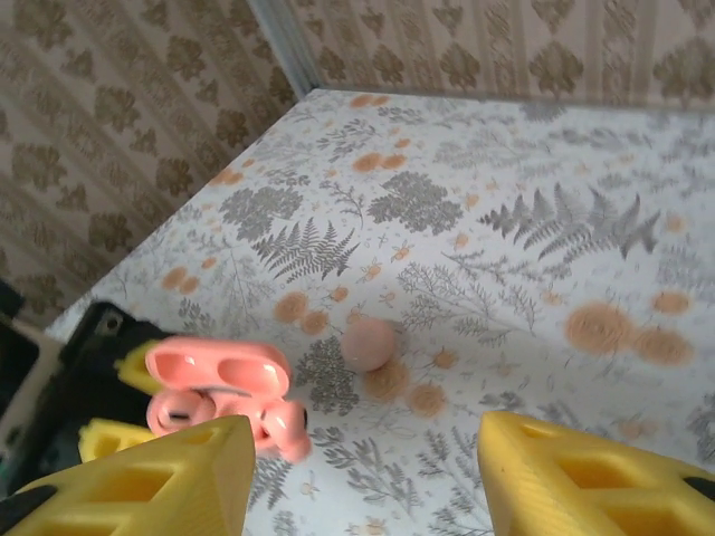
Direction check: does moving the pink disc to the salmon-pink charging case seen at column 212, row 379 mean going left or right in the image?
left
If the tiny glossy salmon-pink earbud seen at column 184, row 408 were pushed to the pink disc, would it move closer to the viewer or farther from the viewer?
farther
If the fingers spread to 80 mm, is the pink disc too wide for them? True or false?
false
